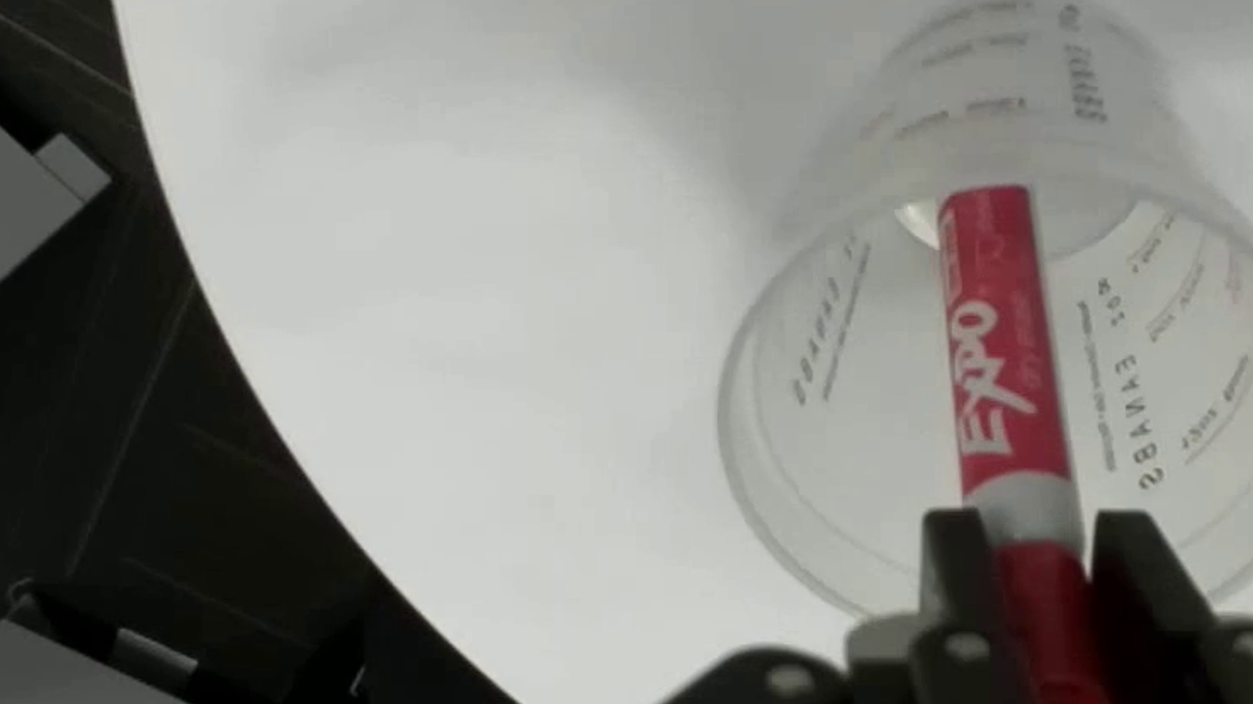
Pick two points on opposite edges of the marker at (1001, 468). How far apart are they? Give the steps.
Real span ~ 1.6 cm
Edges: (960, 475), (1069, 458)
Span in pixels = sqrt((1069 - 960)**2 + (475 - 458)**2) = 110 px
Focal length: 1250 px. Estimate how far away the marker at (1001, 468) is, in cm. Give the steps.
Depth = focal length * real span / span in pixels = 1250 * 1.6 / 110 = 18.2 cm
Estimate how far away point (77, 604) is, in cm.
146.0
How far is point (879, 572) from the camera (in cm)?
21.1
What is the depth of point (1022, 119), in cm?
19.5
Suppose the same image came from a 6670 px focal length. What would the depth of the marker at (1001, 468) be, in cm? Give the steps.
Depth = focal length * real span / span in pixels = 6670 * 1.6 / 110 = 97.0 cm
